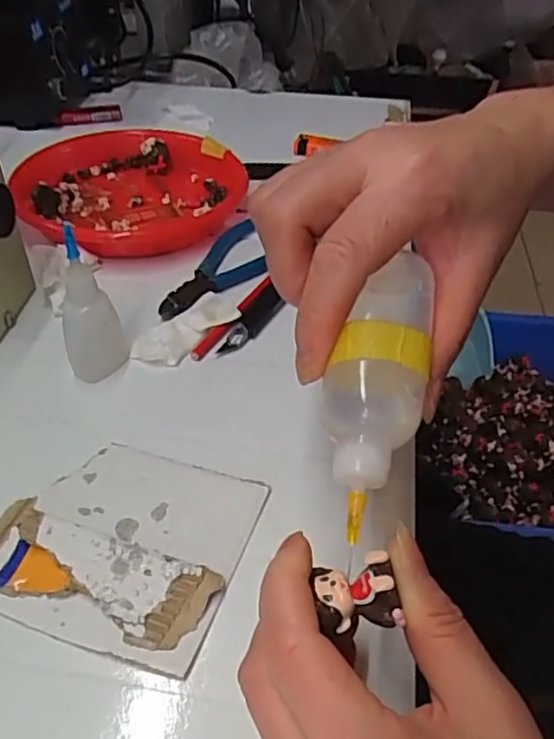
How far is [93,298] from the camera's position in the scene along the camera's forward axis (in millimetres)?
333

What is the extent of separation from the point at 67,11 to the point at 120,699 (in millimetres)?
618

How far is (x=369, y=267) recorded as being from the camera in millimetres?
218

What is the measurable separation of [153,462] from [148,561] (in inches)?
2.51

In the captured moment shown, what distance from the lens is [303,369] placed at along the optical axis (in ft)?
0.762

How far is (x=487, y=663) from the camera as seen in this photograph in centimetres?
18.5

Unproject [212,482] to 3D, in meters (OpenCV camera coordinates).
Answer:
(-0.033, 0.059, 0.307)

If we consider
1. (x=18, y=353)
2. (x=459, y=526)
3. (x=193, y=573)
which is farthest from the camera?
(x=459, y=526)

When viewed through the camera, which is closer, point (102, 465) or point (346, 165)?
point (346, 165)

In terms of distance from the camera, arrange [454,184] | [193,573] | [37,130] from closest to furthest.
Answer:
[454,184], [193,573], [37,130]

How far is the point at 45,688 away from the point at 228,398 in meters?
0.180

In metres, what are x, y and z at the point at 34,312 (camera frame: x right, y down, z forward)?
(-0.160, -0.036, 0.404)

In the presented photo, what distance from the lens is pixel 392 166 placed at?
0.228m

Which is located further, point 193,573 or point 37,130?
point 37,130

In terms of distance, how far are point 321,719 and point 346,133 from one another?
0.634 metres

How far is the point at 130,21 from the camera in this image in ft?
2.102

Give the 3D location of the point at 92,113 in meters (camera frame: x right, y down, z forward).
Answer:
(-0.180, -0.244, 0.626)

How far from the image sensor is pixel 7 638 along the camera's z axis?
242 mm

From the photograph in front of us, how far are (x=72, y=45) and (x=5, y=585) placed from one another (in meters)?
0.551

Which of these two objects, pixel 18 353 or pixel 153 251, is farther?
pixel 153 251

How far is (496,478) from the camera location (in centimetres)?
74.7

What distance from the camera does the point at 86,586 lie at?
0.835 ft

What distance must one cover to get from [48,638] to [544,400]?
80.6 cm
